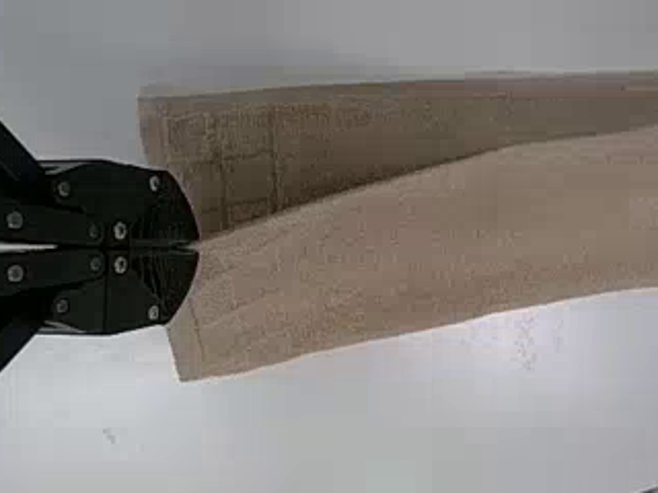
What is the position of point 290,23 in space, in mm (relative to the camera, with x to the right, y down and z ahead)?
(-19, -115, 229)

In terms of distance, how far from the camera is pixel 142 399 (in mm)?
314

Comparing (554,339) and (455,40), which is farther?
(554,339)

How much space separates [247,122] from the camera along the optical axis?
0.25 m

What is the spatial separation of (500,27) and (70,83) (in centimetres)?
23.4

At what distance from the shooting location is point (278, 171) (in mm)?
263

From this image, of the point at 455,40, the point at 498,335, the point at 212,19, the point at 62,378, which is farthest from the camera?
the point at 498,335

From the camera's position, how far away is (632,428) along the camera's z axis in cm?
49.9

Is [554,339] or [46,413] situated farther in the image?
[554,339]

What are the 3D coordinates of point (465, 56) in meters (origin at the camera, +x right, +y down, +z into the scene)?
(0.081, -0.112, 0.258)

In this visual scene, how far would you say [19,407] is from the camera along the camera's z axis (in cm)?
29.4

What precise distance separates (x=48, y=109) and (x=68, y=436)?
0.728ft

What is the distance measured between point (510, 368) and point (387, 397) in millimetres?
119

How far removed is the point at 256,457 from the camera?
0.37 m

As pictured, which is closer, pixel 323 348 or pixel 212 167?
pixel 212 167

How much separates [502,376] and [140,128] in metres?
0.35

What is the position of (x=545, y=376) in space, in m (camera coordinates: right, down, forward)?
(0.206, 0.124, 0.414)

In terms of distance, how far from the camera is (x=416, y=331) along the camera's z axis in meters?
0.33

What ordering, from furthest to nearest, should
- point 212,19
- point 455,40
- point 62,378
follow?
point 62,378
point 455,40
point 212,19

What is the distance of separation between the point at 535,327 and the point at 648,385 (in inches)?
8.08

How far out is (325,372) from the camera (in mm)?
344

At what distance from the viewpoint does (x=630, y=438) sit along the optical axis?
1.666 ft

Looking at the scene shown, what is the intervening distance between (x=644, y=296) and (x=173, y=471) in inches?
17.13
